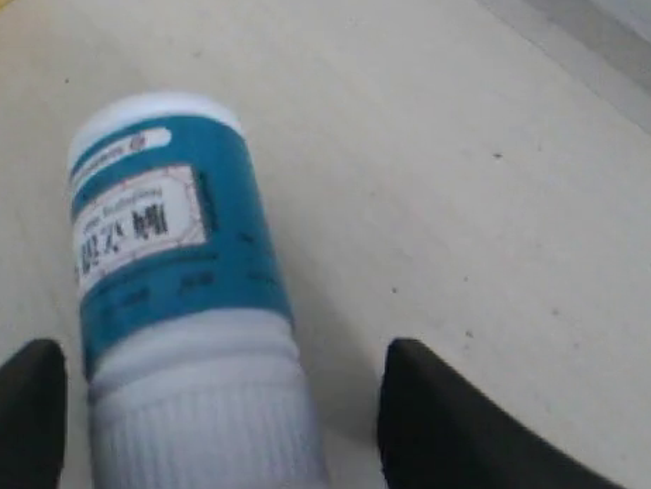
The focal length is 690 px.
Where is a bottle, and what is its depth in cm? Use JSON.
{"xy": [206, 429], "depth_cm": 9.7}
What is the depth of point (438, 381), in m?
0.099
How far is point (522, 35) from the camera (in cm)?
18.0
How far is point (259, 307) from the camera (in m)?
0.106
